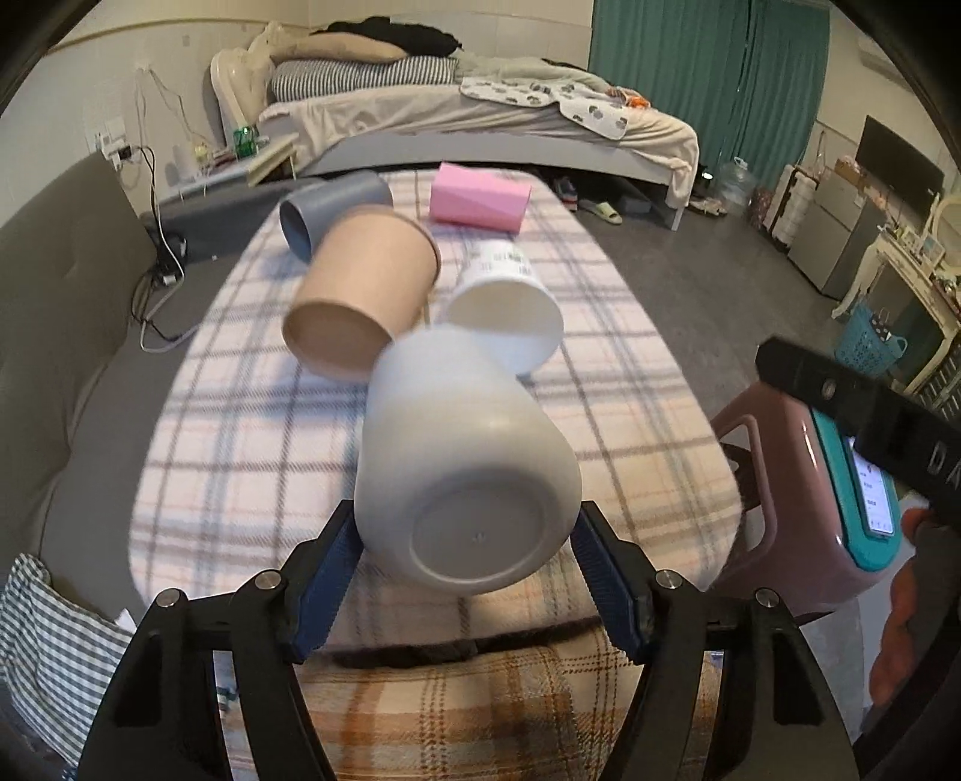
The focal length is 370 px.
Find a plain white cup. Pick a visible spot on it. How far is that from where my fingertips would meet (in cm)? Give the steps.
Where the fingertips would meet: at (466, 507), depth ≈ 13.1 cm
Plain white cup: at (468, 481), depth ≈ 8.7 cm
Ahead = object depth − fingertip depth = 8.7 − 13.1 = -4.4 cm
Right of the fingertips ≈ 0.1 cm
Down from the fingertips ≈ -1.8 cm
Distance = √(ahead² + right² + down²) = √((-4.4)² + 0.1² + (-1.8)²) = 4.8 cm
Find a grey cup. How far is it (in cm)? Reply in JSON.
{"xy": [308, 212], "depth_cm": 27.2}
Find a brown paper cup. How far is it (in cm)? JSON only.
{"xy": [372, 275], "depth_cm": 18.7}
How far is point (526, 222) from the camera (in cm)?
37.4
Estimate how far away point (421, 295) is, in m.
0.222
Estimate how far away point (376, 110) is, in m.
1.068
